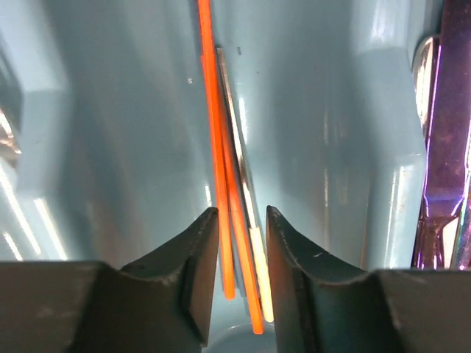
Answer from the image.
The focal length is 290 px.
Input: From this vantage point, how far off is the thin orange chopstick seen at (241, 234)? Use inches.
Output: Roughly 7 in
